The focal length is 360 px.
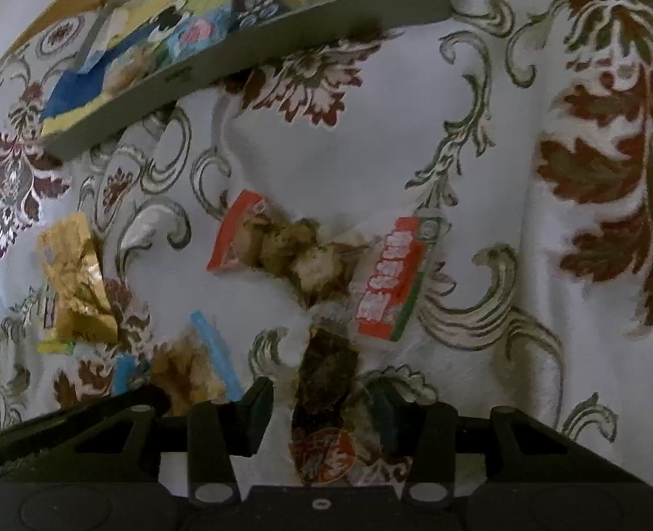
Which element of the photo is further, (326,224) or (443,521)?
(326,224)

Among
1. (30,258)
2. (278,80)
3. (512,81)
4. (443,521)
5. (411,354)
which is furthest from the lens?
(30,258)

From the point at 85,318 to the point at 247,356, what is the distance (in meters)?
0.147

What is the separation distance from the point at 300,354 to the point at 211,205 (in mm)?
118

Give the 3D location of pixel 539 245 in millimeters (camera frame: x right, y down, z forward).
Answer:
(82, -9, 124)

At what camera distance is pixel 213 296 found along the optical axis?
0.728ft

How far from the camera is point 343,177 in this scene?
0.208 metres

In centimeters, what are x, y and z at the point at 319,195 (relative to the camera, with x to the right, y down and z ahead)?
(-0.4, -4.1, 21.4)

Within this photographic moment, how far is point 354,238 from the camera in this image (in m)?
0.205

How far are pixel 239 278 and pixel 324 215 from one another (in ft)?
0.208

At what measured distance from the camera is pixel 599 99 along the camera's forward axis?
4.02 inches

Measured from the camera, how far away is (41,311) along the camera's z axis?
0.258m

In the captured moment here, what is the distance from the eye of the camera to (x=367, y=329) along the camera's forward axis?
0.167m

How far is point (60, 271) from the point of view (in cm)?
23.5

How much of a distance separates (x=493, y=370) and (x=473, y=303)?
0.037 metres

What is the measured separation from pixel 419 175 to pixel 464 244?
54 mm

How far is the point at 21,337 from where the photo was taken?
0.256m

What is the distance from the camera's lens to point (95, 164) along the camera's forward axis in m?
0.294

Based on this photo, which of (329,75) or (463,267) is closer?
(463,267)

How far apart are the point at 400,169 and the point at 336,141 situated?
1.59 inches

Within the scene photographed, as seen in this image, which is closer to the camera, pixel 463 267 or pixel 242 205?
pixel 463 267

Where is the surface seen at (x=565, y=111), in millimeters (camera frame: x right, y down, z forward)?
(96, -65, 115)

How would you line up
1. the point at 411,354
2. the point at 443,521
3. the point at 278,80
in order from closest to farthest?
the point at 443,521, the point at 411,354, the point at 278,80
